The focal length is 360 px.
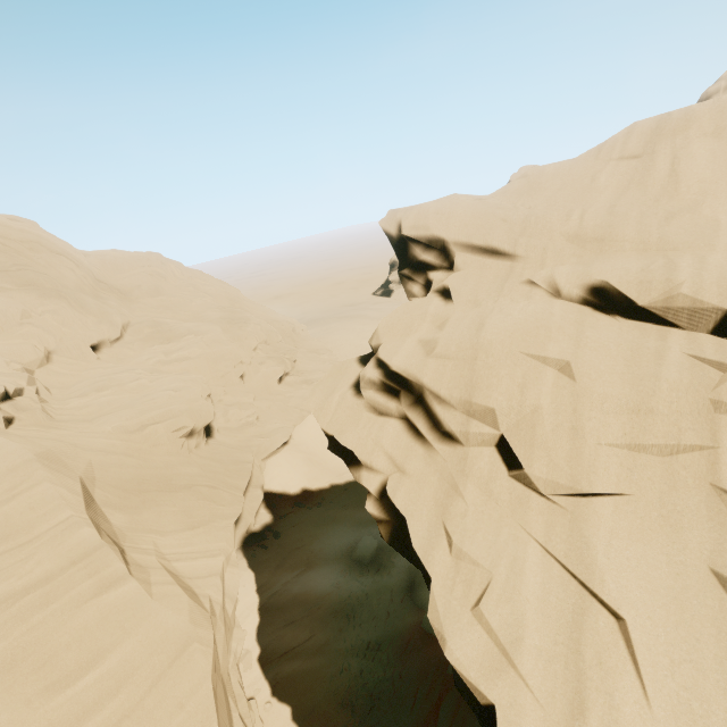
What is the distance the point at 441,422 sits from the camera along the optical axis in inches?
223

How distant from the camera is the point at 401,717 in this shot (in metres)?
14.4

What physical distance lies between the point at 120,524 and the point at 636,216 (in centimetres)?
1833

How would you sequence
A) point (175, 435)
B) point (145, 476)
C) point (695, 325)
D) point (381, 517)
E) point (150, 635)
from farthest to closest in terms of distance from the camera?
point (175, 435) > point (145, 476) > point (150, 635) > point (381, 517) > point (695, 325)

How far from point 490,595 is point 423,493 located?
1631mm

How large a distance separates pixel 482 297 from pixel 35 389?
72.5 feet

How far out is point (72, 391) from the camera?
20250mm

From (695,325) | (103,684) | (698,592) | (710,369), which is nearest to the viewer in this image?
(698,592)

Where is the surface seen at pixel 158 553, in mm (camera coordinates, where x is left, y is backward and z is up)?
(7787, -13805, -7226)

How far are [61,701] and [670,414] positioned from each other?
45.2 ft

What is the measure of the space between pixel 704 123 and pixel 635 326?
4572mm

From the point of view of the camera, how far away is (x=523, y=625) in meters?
3.78

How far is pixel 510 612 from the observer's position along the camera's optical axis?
3900 millimetres

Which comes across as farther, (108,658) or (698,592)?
(108,658)

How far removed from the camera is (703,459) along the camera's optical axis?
408 cm

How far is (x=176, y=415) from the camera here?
67.5ft

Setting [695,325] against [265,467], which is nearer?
[695,325]

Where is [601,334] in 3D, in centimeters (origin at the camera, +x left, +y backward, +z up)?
(-327, -499, 40)

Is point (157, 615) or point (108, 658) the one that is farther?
point (157, 615)

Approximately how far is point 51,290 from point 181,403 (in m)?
11.7

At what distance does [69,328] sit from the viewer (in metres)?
23.0

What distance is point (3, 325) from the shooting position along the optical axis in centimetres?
1998

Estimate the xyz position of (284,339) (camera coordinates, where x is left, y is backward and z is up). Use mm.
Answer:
(10052, -46281, 3110)
